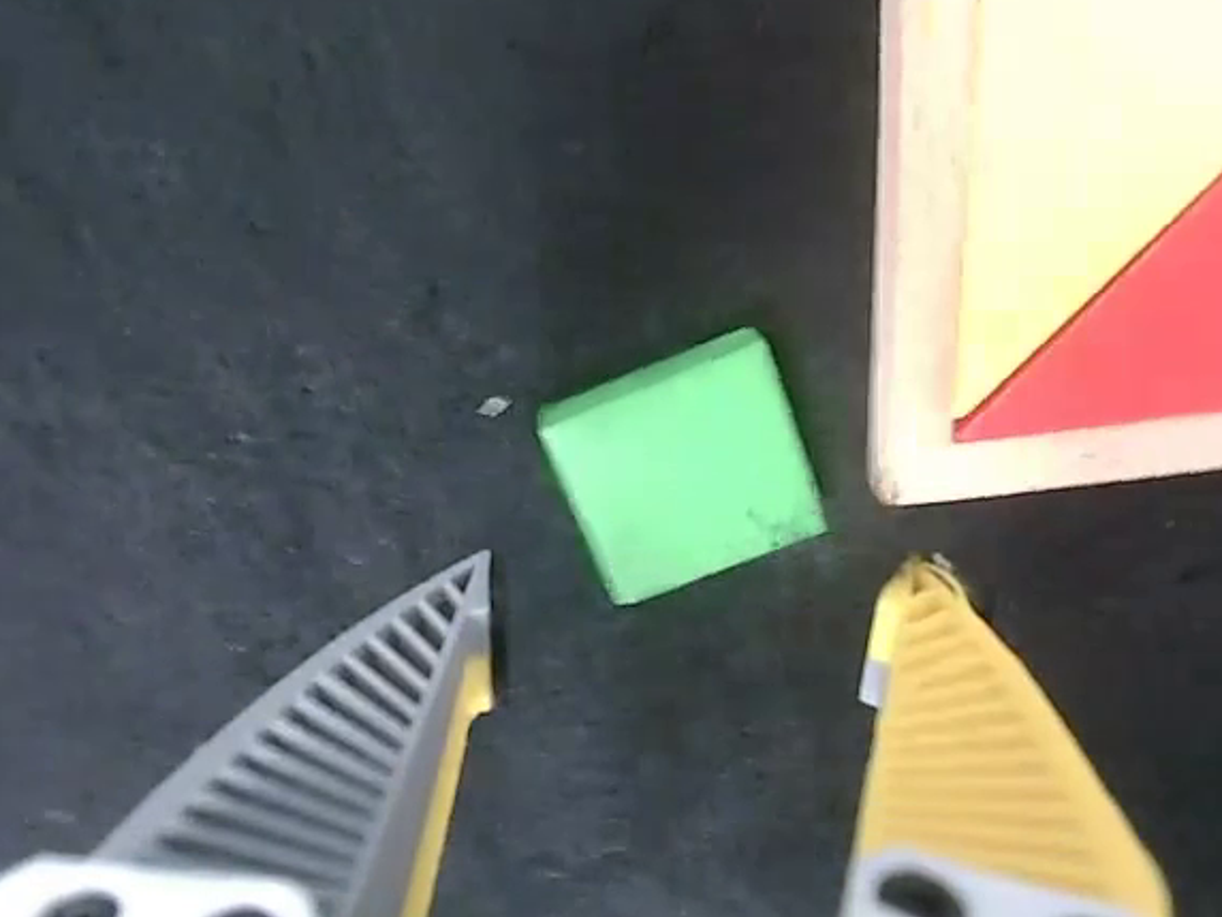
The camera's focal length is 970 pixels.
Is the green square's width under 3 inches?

yes

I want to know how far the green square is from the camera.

5.8 inches

